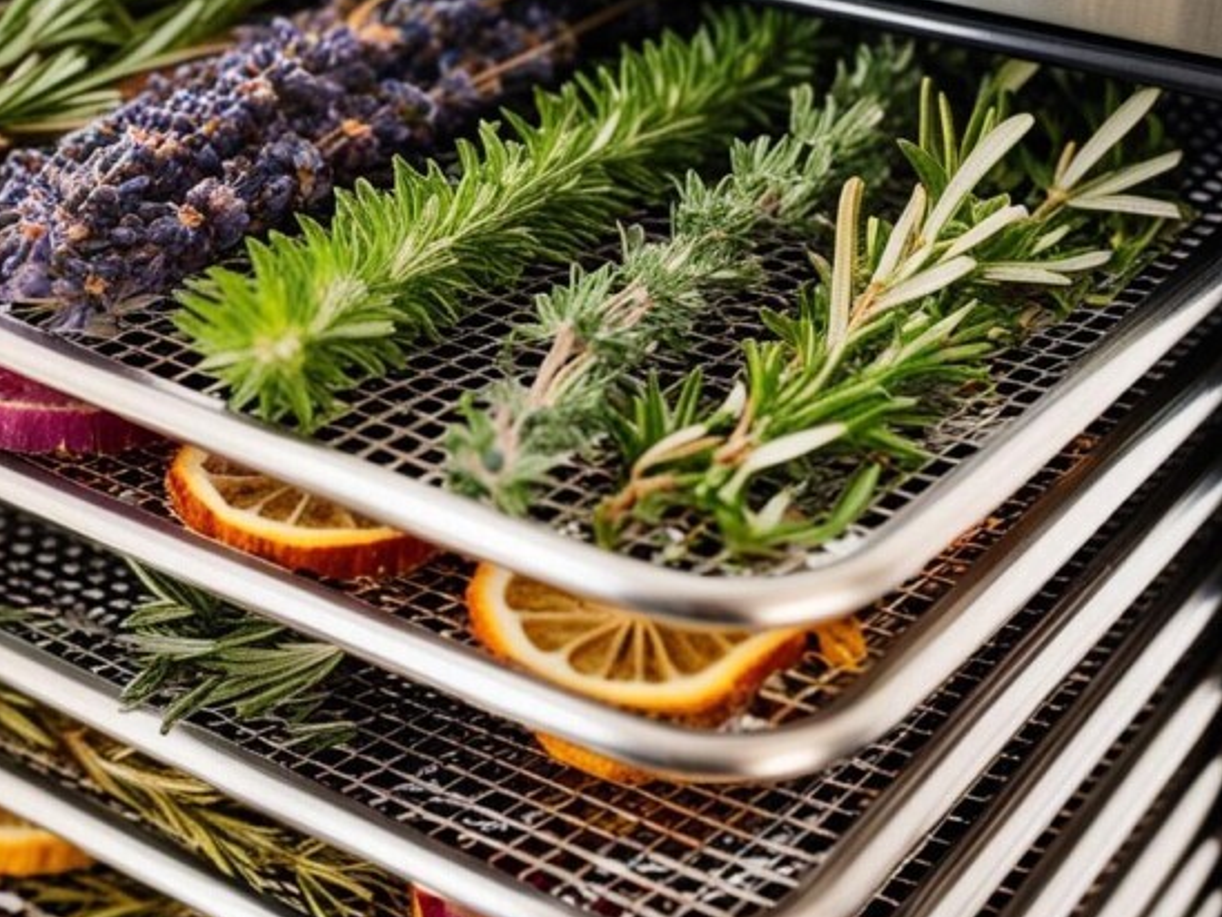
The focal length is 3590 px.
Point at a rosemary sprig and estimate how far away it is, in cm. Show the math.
Position in the image: (479, 214)
Endpoints: (208, 370), (813, 23)
Apparent size = sqrt((813 - 208)**2 + (370 - 23)**2) = 697 px
Actual size ~ 13.8 cm
Distance from the camera = focal length * actual size / apparent size = 3590 * 13.8 / 697 = 71.1 cm
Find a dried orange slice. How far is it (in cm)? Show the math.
Position in the image: (624, 648)
Endpoints: (468, 613), (784, 666)
Apparent size = sqrt((784 - 468)**2 + (666 - 613)**2) = 320 px
Actual size ~ 5.8 cm
Distance from the camera = focal length * actual size / apparent size = 3590 * 5.8 / 320 = 65.1 cm
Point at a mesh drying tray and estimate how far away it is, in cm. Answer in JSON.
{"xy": [379, 417], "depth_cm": 67.2}
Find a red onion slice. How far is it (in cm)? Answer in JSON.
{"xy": [12, 408], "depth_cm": 69.3}
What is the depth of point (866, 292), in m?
0.683
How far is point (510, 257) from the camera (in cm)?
71.5
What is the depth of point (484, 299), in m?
0.718
